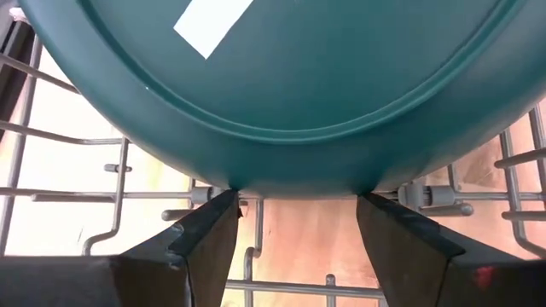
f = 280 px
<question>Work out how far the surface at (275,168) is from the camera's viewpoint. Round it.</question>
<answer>approx. 9 cm</answer>
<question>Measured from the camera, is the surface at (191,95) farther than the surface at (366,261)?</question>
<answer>nope</answer>
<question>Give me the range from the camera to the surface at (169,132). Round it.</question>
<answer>approx. 9 cm</answer>
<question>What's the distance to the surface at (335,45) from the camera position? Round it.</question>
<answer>approx. 8 cm</answer>
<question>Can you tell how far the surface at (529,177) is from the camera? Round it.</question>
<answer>approx. 14 cm</answer>
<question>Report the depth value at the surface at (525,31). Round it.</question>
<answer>approx. 7 cm</answer>
